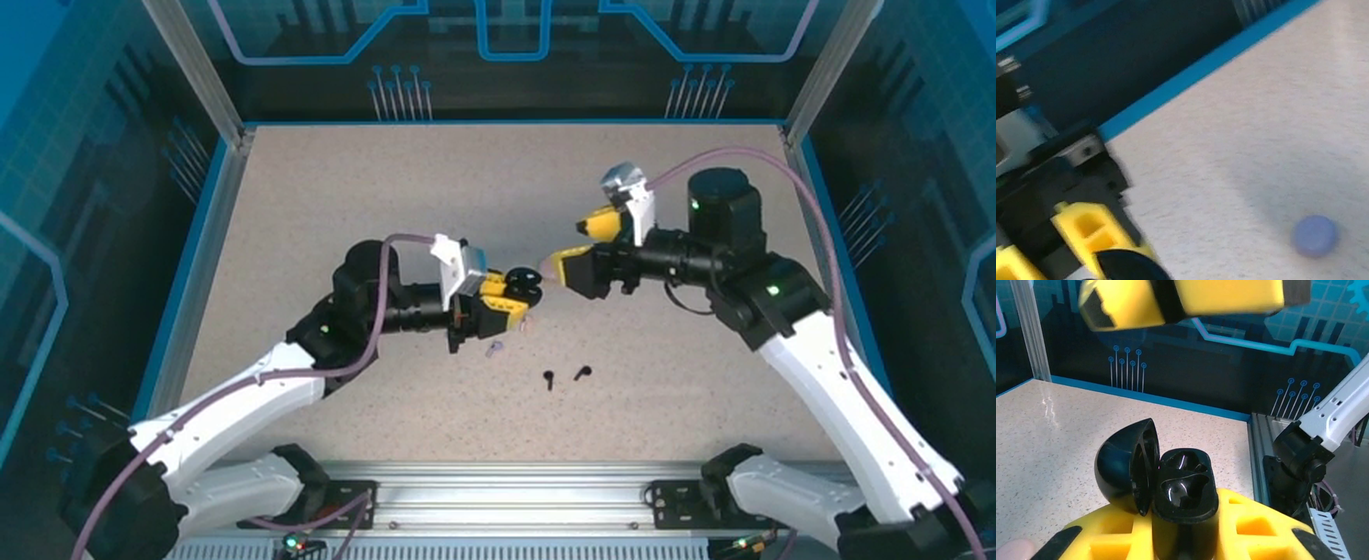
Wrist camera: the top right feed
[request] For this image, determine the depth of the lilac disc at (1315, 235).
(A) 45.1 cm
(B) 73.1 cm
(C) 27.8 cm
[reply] A
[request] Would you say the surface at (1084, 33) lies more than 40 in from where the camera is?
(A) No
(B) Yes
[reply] A
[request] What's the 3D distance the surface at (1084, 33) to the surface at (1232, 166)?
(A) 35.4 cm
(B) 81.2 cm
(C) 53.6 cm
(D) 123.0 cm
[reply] A
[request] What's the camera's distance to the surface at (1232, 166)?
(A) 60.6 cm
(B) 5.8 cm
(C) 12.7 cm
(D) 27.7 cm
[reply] A
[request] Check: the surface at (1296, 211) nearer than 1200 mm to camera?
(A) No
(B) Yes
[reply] B
